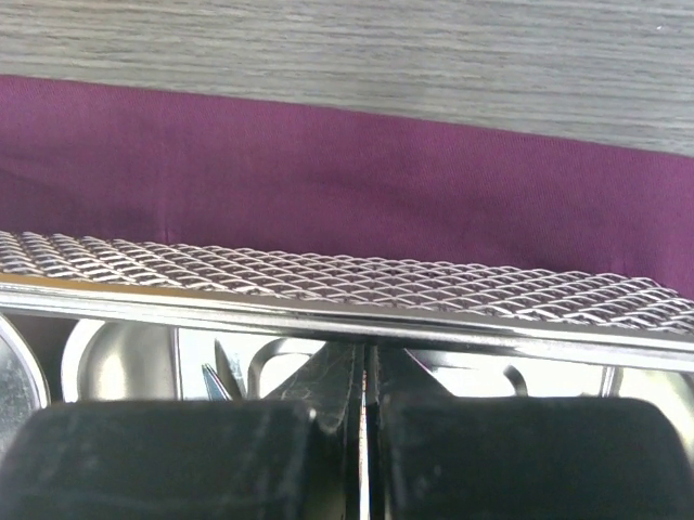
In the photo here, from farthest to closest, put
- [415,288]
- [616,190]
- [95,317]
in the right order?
[616,190] > [415,288] > [95,317]

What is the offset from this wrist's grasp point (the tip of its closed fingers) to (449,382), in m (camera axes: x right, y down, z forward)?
(0.029, 0.022, 0.007)

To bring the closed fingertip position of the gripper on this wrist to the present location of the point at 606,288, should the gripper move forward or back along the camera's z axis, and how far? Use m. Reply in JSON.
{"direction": "back", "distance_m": 0.023}

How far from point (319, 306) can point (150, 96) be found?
0.101 metres

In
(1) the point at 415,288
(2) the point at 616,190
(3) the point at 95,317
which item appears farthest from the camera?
(2) the point at 616,190

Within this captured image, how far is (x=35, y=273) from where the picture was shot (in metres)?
0.104

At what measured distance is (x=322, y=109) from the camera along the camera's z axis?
0.144 metres

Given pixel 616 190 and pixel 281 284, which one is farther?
pixel 616 190

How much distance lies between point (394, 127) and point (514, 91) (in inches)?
1.46

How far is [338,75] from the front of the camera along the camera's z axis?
0.141m

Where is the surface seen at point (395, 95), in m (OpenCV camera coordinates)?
(0.015, -0.049, 0.141)

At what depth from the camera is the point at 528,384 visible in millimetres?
153

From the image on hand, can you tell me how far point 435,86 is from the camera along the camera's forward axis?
13.9cm

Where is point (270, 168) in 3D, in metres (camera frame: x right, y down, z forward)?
(-0.024, -0.029, 0.150)

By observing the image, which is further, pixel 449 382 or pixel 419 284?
pixel 449 382

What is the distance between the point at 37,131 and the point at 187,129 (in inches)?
1.94

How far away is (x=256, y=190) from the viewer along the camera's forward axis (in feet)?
0.501

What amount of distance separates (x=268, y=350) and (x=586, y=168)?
0.117 m

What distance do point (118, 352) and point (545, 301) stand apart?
0.116 meters

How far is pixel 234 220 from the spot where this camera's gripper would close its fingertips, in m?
0.054

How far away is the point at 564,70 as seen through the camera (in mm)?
133

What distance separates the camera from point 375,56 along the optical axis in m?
0.138

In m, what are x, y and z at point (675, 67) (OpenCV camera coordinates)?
(0.095, -0.056, 0.130)

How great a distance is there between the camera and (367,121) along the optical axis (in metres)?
0.143

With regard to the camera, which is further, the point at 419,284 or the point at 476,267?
the point at 476,267

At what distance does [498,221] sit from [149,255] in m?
0.105

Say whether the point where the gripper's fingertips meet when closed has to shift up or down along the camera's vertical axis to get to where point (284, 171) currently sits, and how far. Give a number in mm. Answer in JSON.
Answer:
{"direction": "up", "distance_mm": 48}
